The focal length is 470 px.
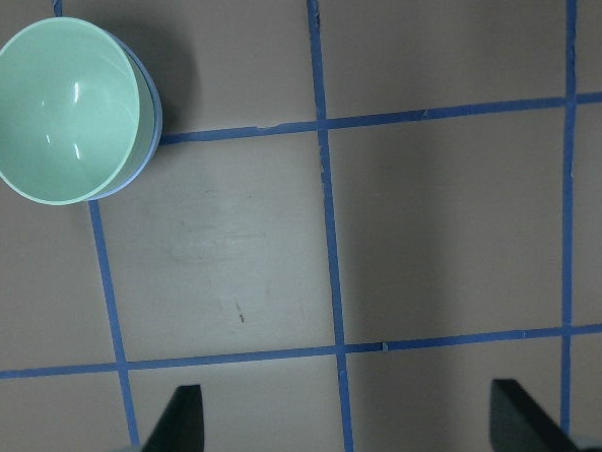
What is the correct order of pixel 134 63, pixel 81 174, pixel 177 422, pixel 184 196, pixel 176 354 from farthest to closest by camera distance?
pixel 176 354
pixel 184 196
pixel 81 174
pixel 134 63
pixel 177 422

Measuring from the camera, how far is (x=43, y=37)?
1.300ft

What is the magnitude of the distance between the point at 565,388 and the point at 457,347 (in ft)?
0.42

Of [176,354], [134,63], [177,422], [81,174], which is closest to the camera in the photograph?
[177,422]

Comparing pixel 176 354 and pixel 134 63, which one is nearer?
pixel 134 63

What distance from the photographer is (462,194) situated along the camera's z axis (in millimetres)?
473

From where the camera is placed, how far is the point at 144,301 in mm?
506

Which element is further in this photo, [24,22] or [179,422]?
[24,22]

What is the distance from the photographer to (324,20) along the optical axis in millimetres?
444

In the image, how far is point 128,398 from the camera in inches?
20.84

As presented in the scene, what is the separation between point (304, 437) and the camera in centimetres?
53.2

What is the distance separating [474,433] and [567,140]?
1.082 ft

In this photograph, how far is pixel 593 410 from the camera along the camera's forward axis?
0.52 metres

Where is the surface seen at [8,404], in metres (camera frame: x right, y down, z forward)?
(-0.331, 0.202, 0.535)

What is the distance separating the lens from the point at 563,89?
449 millimetres

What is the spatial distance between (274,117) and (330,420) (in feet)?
1.10

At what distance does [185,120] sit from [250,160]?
75 millimetres

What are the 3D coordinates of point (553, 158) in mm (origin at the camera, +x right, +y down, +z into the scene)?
(250, -66, 463)

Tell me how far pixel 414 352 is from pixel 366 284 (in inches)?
3.67

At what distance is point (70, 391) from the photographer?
52.9 cm

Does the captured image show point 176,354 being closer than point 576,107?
No

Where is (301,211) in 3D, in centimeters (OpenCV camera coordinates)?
(0.0, -1.5, 48.1)

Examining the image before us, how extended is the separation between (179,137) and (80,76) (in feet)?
0.34
